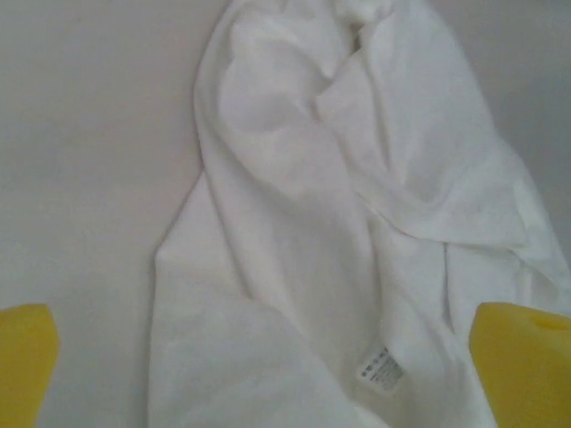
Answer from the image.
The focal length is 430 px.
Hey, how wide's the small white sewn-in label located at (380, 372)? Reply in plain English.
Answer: 2.3 cm or so.
